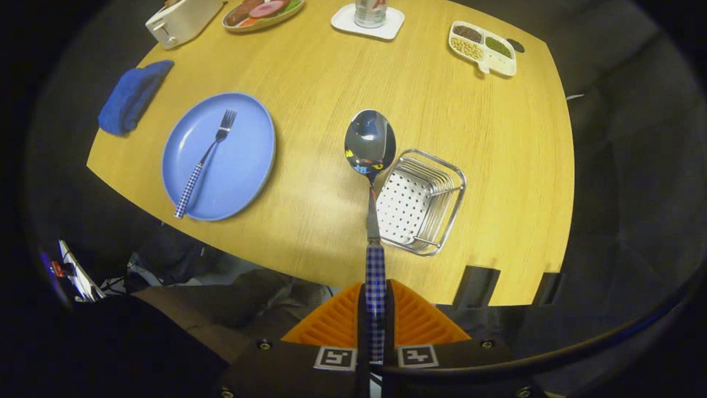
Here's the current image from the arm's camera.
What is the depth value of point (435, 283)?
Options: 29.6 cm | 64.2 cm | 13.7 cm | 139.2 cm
29.6 cm
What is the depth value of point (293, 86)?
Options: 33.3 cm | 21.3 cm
33.3 cm
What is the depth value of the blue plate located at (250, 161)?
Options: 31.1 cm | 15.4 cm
31.1 cm
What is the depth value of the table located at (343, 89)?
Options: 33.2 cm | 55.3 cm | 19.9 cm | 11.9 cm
33.2 cm
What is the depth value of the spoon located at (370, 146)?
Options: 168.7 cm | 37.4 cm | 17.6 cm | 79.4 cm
17.6 cm
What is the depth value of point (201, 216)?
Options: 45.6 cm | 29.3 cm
29.3 cm
